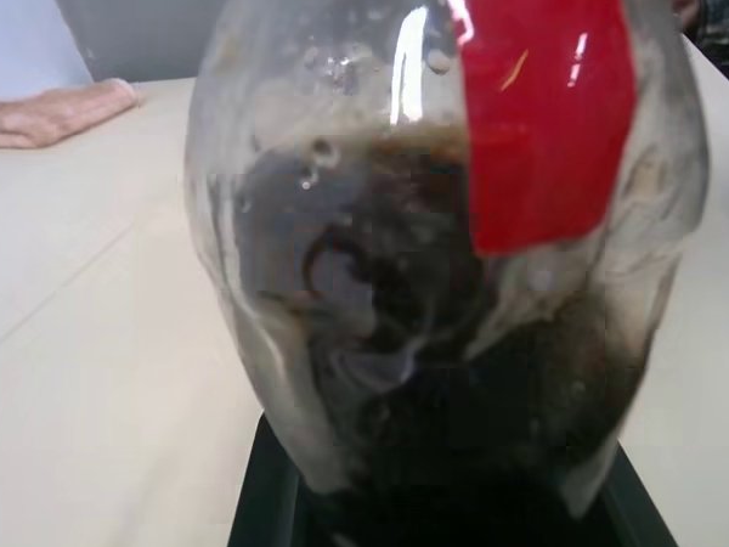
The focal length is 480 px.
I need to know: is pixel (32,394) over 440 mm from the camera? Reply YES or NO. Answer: NO.
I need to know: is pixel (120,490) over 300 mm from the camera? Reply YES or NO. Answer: NO.
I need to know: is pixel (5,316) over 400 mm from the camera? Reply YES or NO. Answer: NO.
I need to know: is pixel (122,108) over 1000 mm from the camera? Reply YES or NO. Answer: NO.
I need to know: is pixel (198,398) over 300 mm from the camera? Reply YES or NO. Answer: NO.
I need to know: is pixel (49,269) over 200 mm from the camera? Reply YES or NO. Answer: YES.
